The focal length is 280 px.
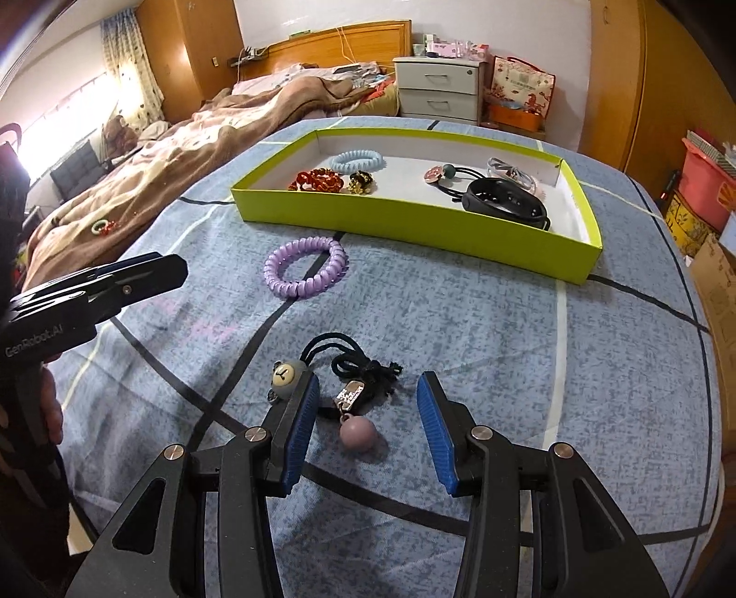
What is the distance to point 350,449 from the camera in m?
0.105

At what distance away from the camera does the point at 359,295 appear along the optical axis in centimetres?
15.9

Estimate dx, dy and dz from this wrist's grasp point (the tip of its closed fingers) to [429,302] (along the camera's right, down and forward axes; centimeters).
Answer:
(3.4, -4.0, 2.3)

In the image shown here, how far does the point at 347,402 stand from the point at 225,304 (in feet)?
0.353

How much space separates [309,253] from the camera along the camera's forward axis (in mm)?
189

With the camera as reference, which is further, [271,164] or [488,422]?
[271,164]

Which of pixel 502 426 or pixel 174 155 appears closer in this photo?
pixel 502 426

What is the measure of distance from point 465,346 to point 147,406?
7.16 inches

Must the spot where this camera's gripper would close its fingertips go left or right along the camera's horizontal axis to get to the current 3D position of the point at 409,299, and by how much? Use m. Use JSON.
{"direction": "right", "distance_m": 0.023}

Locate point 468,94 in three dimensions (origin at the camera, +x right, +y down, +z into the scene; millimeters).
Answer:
(455, -956, 936)

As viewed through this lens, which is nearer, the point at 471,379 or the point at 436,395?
the point at 436,395

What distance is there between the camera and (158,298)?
0.181m

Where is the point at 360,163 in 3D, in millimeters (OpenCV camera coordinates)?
(-5, -139, 246)

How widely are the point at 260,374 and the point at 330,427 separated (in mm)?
45

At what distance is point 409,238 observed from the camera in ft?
0.581

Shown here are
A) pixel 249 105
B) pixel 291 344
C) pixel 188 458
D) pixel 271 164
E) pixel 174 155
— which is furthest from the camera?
pixel 249 105

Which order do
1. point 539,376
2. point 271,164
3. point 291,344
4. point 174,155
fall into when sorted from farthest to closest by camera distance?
1. point 174,155
2. point 271,164
3. point 291,344
4. point 539,376

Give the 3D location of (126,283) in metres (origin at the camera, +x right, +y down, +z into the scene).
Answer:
(-0.113, -0.012, 0.097)

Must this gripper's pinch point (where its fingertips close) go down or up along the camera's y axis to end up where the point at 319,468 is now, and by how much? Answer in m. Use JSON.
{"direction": "down", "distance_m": 0.030}

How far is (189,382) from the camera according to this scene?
0.132 meters

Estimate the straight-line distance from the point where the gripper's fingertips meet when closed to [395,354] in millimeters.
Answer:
21

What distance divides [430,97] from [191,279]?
134.1cm

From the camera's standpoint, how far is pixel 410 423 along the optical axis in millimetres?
114

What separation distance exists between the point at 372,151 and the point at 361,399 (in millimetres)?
253

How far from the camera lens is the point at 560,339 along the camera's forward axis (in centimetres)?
12.7

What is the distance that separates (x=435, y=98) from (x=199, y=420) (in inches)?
56.08

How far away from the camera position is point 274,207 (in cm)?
19.9
